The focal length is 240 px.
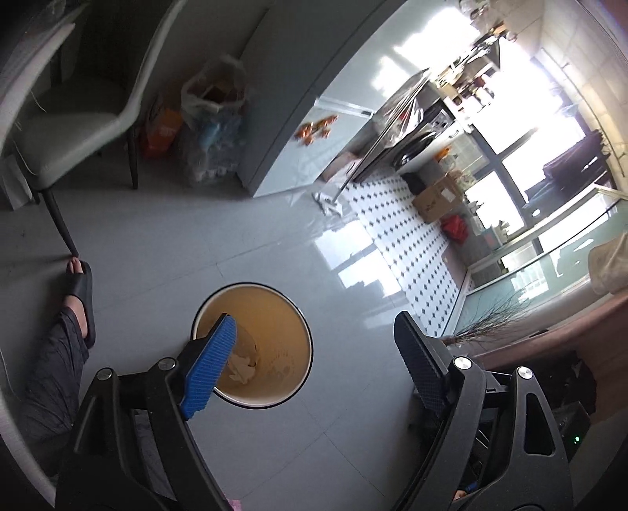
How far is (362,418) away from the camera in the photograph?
87.7 cm

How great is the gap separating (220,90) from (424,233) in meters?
1.978

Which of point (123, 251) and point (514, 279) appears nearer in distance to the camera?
point (123, 251)

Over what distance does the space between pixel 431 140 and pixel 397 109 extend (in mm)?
670

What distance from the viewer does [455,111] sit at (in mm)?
1282

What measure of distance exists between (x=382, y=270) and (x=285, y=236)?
0.652 m

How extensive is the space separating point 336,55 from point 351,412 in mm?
1347

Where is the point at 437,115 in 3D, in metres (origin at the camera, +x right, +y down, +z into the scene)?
(0.771, -0.847, 1.182)

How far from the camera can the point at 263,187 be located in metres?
1.060

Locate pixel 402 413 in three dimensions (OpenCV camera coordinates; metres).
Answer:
(0.463, 0.839, 0.994)

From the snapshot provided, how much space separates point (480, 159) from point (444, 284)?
60.29 inches

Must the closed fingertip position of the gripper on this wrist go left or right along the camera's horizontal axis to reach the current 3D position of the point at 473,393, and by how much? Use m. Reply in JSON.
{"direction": "right", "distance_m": 0.052}

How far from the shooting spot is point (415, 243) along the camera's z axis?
186.1 centimetres

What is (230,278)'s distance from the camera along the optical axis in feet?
2.890

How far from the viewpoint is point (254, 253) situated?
0.988m

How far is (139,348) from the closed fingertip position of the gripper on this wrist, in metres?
0.757

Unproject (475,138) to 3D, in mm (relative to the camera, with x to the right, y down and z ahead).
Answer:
(1822, -1273, 2044)

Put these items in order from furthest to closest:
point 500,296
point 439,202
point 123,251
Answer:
point 439,202 > point 500,296 > point 123,251

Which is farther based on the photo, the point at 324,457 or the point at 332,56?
the point at 324,457

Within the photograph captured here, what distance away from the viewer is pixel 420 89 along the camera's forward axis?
994 mm

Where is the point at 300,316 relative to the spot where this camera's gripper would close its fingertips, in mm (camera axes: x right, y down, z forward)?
(-27, 97, 355)

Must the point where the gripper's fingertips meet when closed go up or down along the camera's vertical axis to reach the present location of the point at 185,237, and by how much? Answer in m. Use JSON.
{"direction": "up", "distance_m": 0.090}

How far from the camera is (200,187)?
0.968 metres

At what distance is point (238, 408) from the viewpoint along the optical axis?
0.659 meters

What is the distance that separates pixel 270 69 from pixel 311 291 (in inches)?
37.61

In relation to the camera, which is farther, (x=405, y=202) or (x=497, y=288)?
(x=405, y=202)

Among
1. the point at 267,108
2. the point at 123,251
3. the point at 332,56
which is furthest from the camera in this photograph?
the point at 267,108
